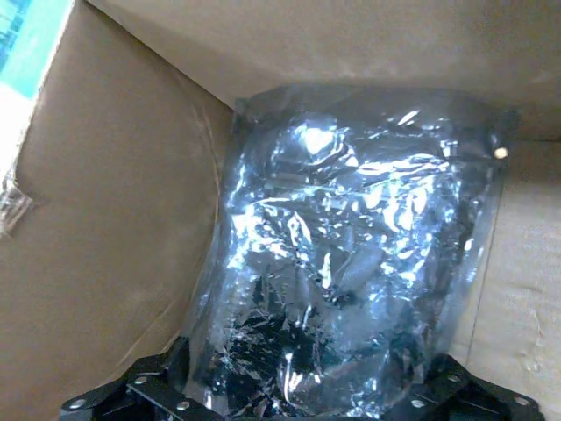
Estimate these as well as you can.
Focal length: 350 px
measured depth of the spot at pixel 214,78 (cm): 24.6
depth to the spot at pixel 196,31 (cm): 19.5
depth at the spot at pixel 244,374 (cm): 21.2
